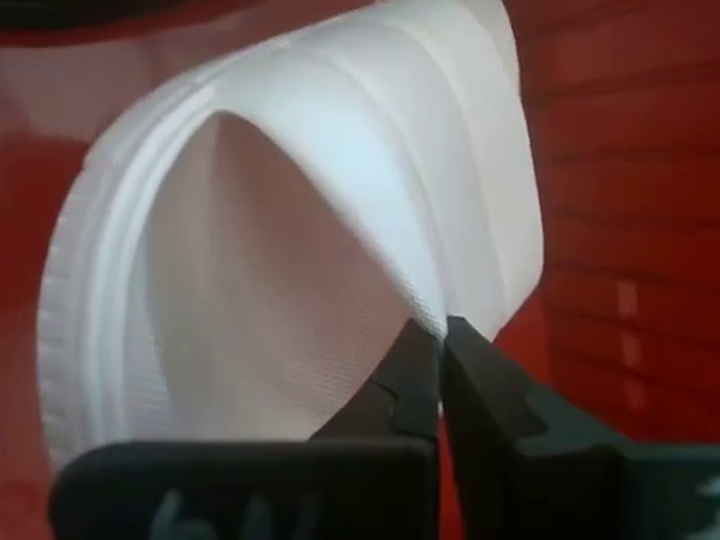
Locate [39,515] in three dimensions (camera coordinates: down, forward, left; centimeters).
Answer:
(9.1, 18.6, 11.9)

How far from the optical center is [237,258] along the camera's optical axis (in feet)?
0.461

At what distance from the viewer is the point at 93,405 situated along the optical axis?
0.093 meters

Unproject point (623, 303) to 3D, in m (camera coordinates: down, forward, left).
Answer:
(0.017, 0.243, -0.135)

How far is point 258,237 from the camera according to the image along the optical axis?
142 millimetres

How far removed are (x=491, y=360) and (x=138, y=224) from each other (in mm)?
71

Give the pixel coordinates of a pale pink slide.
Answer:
[294,225]

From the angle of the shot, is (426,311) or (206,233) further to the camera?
(206,233)

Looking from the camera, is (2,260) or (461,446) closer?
(461,446)

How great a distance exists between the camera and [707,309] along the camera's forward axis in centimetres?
20.8

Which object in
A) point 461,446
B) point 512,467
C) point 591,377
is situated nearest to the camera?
point 512,467

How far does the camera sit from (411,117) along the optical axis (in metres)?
0.128

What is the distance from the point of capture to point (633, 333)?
245 mm

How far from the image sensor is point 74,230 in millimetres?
97

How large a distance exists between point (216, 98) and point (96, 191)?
0.104ft

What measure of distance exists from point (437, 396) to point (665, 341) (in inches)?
8.34

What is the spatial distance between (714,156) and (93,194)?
0.210 meters

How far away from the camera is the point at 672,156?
19.5cm
